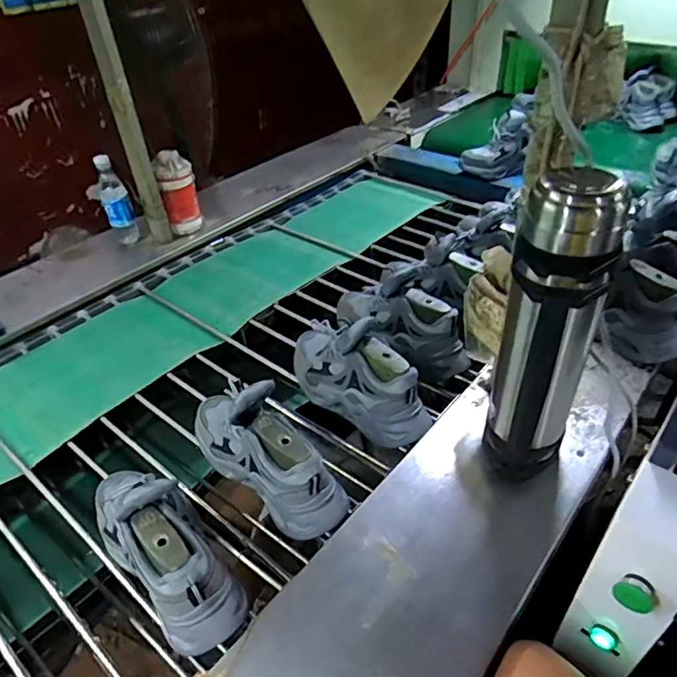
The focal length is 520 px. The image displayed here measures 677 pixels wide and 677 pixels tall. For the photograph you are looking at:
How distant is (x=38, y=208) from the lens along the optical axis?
2416mm

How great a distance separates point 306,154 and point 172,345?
3.163 feet

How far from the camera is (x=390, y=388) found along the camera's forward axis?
2.581ft

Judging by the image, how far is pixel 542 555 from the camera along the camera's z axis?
0.626 metres

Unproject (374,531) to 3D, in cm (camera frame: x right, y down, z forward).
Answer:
(4.9, 25.7, 67.6)

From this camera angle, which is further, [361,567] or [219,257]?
[219,257]

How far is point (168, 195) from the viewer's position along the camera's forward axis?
130.7 cm

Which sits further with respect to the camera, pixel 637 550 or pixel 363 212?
pixel 363 212

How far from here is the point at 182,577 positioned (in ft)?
1.808

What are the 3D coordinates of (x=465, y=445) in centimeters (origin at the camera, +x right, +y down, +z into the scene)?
(19.6, 16.5, 78.8)

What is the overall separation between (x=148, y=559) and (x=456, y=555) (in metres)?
0.366

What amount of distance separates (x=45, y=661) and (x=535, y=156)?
1.145 meters

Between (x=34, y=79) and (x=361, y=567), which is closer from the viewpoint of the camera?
(x=361, y=567)

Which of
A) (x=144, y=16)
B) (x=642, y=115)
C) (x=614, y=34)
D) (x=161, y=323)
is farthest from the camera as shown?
(x=642, y=115)

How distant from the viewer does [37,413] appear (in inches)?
37.32

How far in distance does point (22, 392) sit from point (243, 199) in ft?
2.699

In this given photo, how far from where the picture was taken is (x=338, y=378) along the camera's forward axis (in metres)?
0.861

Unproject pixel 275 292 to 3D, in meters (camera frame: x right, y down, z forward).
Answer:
(-0.139, -0.100, 1.188)

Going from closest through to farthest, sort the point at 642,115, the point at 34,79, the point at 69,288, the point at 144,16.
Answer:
the point at 69,288, the point at 144,16, the point at 642,115, the point at 34,79

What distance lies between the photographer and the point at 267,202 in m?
1.566

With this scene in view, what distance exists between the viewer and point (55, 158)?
7.841 feet

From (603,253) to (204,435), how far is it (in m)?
0.604

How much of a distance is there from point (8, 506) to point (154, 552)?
803 mm
